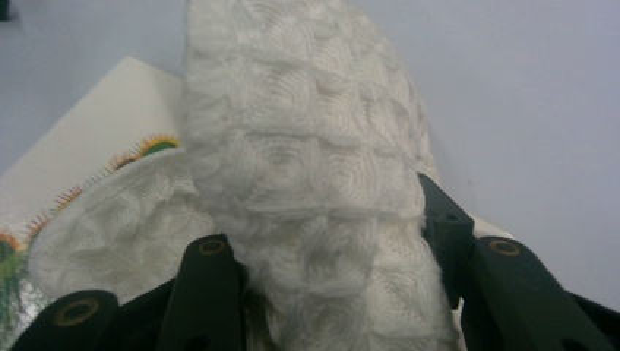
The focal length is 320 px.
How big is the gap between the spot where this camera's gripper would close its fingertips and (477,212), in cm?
6.4

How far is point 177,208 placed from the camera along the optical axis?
3.56 inches

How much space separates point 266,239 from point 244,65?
0.118ft

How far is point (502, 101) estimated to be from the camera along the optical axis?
0.157 metres

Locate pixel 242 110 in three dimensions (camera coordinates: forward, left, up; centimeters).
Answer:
(6.3, 1.3, 1.3)

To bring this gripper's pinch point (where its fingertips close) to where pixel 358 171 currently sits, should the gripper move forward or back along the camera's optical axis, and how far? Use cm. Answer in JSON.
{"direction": "back", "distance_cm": 4.5}

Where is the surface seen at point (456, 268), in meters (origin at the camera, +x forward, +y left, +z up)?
(0.074, -0.034, -0.022)

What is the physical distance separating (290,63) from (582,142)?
6.16 inches

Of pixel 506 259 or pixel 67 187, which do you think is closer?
pixel 506 259

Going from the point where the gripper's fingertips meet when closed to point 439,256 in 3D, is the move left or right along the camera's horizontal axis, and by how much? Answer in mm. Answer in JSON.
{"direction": "right", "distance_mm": 21}

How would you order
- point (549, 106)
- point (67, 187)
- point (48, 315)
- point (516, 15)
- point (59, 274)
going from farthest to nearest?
point (516, 15)
point (549, 106)
point (67, 187)
point (59, 274)
point (48, 315)

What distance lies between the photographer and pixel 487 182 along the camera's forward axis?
0.138 meters

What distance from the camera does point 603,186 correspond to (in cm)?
14.0

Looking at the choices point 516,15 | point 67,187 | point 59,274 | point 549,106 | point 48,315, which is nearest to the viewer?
point 48,315

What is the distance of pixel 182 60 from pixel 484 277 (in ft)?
0.518

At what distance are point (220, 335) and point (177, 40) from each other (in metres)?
0.158

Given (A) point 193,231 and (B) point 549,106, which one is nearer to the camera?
(A) point 193,231

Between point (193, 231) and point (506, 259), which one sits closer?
point (506, 259)

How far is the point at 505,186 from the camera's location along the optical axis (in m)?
0.137

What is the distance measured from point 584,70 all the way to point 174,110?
0.679ft

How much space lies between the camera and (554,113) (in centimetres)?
15.5

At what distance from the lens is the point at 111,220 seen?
0.085 metres

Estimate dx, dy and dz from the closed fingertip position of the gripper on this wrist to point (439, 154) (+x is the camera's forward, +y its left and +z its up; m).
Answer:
(0.030, -0.049, 0.016)

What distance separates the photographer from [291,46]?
0.227 feet

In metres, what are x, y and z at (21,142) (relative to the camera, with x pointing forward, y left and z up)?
(0.135, 0.123, 0.014)

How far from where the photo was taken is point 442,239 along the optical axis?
7.3 cm
